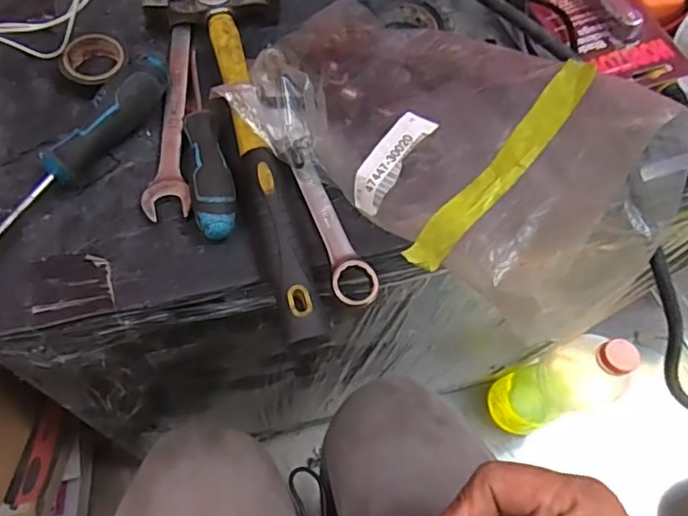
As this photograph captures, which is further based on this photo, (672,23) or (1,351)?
(672,23)

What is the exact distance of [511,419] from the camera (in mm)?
922

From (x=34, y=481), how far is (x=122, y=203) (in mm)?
420

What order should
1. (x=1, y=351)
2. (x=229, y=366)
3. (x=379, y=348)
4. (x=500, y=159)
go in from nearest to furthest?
(x=500, y=159), (x=1, y=351), (x=229, y=366), (x=379, y=348)

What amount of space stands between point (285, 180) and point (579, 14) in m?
0.249

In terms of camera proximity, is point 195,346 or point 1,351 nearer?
point 1,351

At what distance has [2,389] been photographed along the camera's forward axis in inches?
18.64

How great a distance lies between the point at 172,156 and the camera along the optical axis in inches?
15.18

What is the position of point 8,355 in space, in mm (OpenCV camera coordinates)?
(-208, 61, 333)

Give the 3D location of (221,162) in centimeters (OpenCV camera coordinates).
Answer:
(-8.0, -6.2, 36.9)

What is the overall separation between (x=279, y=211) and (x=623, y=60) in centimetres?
25.6

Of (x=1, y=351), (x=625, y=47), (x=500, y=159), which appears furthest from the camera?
(x=625, y=47)

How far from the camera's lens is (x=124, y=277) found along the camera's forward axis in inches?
13.53

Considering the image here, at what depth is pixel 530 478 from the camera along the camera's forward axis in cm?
29.9

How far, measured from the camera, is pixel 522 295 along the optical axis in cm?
25.0

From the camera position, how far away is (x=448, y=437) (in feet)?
1.463

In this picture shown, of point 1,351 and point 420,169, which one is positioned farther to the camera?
point 420,169

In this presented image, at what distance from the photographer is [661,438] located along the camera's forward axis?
102.3 centimetres

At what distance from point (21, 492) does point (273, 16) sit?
539 millimetres

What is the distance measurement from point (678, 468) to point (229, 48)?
38.84 inches

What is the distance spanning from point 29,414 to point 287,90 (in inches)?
16.42

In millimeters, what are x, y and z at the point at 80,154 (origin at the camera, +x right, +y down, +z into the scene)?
(-173, -68, 357)

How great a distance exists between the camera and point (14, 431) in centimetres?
50.9
